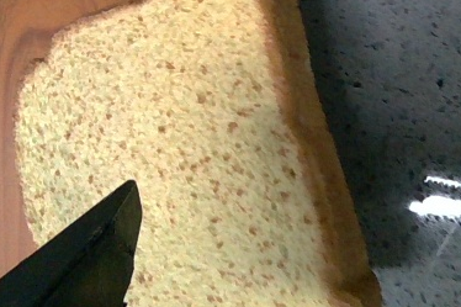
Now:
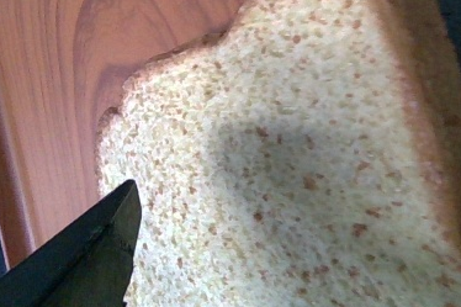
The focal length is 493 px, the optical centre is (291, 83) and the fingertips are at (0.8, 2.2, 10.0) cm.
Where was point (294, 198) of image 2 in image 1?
[189, 111]
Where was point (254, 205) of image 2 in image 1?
[159, 120]
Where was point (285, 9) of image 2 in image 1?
out of view
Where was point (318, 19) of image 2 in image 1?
out of view
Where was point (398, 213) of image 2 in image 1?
[258, 112]
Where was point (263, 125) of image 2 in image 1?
[171, 60]
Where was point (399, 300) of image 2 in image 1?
[255, 170]
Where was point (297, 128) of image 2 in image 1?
[195, 61]
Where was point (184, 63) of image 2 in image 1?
[112, 18]
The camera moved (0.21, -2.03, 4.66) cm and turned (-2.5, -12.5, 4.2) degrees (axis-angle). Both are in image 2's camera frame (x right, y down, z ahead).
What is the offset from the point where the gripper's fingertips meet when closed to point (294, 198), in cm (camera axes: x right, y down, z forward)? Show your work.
Same point in image 1: (189, 111)
Lens distortion: small
With the camera's turn undone = (189, 111) rotated by (2.5, 12.5, -4.2) degrees = (299, 92)
Disparity in y = 92 − 198 = -106 px
Pixels from centre = 92 − 83 = 9 px
Depth = (focal length × move down − pixels from centre × move ahead) / disparity = (493 × (-2.03) − 9 × 4.66) / (-106) = (-1000.79 − 41.94) / (-106) = -1042.73 / (-106) = 9.8 cm
Right of the camera = (x − centre x) × depth / focal length = (294 − 291) × 9.8 / 493 = 0.1 cm
Down from the camera = (y − centre y) × depth / focal length = (198 − 83) × 9.8 / 493 = 2.3 cm
From the fingertips = (right, down, depth) − fingertips = (0.1, 2.3, 9.8) − (0.8, 2.2, 10.0) = (-0.7, 0.1, -0.2) cm
Is that point where the fingertips would close? yes
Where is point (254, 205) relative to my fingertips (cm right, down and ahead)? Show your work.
Same point in image 1: (159, 120)
Lens distortion: small
With the camera's turn undone = (159, 120) rotated by (2.5, 12.5, -4.2) degrees = (272, 103)
Disparity in y = 103 − 205 = -102 px
Pixels from centre = 103 − 83 = 20 px
Depth = (focal length × move down − pixels from centre × move ahead) / disparity = (493 × (-2.03) − 20 × 4.66) / (-102) = (-1000.79 − 93.2) / (-102) = -1093.99 / (-102) = 10.7 cm
Right of the camera = (x − centre x) × depth / focal length = (254 − 291) × 10.7 / 493 = -0.8 cm
Down from the camera = (y − centre y) × depth / focal length = (205 − 83) × 10.7 / 493 = 2.6 cm
From the fingertips = (right, down, depth) − fingertips = (-0.8, 2.6, 10.7) − (0.8, 2.2, 10.0) = (-1.6, 0.4, 0.7) cm
Is that point where the fingertips would close? yes
